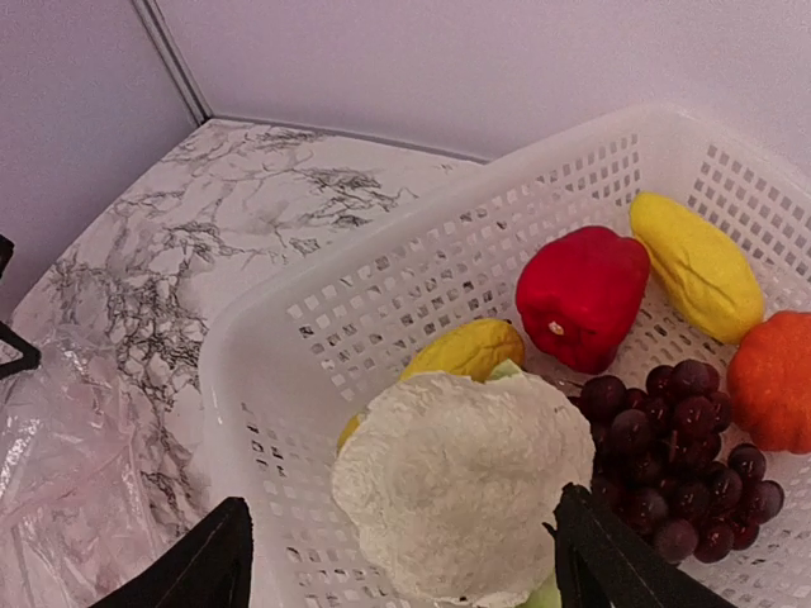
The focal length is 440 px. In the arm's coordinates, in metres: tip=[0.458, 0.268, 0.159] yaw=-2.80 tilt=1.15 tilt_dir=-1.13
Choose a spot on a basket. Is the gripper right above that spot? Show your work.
Basket: pixel (299, 354)
Where the gripper would land: (434, 547)
Offset right in the picture ≈ -0.071 m
Offset up in the picture ≈ 0.106 m
Picture right, in the arm's axes = (cos(yaw), sin(yaw)) = (cos(-2.80), sin(-2.80)) = (-0.942, -0.335)
Picture up, in the arm's axes = (-sin(yaw), cos(yaw)) = (0.335, -0.942)
Move = offset right × picture right + offset up × picture up = -0.071 × (-0.942, -0.335) + 0.106 × (0.335, -0.942) = (0.102, -0.076) m
Target = tip + move = (0.458, 0.268) + (0.102, -0.076) = (0.560, 0.192) m
Distance to move = √(0.102² + (-0.076)²) = 0.127 m
Lined up (within 0.02 m)? 0.127 ≥ 0.02, so no
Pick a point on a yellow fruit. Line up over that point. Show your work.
Yellow fruit: pixel (705, 272)
Where the gripper would land: (434, 547)
Offset right in the picture ≈ 0.164 m
Offset up in the picture ≈ 0.123 m
Picture right, in the arm's axes = (cos(yaw), sin(yaw)) = (cos(-2.80), sin(-2.80)) = (-0.942, -0.335)
Picture up, in the arm's axes = (-sin(yaw), cos(yaw)) = (0.335, -0.942)
Move = offset right × picture right + offset up × picture up = 0.164 × (-0.942, -0.335) + 0.123 × (0.335, -0.942) = (-0.113, -0.171) m
Target = tip + move = (0.458, 0.268) + (-0.113, -0.171) = (0.345, 0.097) m
Distance to move = √((-0.113)² + (-0.171)²) = 0.205 m
Lined up before moving (within 0.02 m)? 0.205 ≥ 0.02, so no
